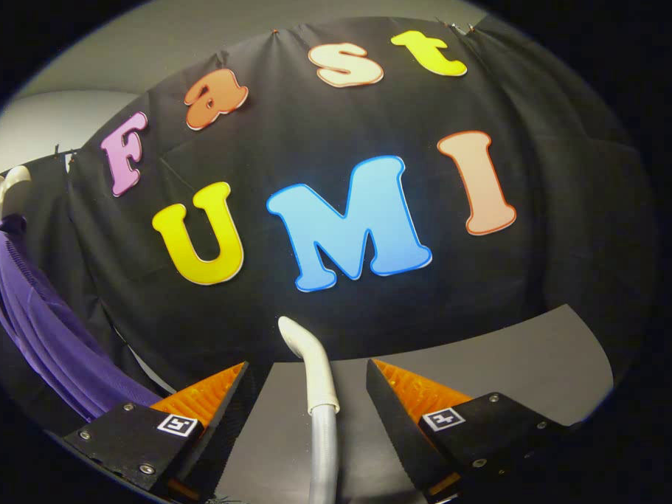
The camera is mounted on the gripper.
pixel column 129, row 339 camera range - 623 mm
far object pixel column 365, row 96 vs pixel column 396, row 340 - pixel column 396, row 340
distance from camera to pixel column 376, row 243 - 555 mm
estimated depth of pixel column 435, row 147 - 471 mm
true distance pixel column 396, row 340 to pixel column 435, row 147 - 568 mm
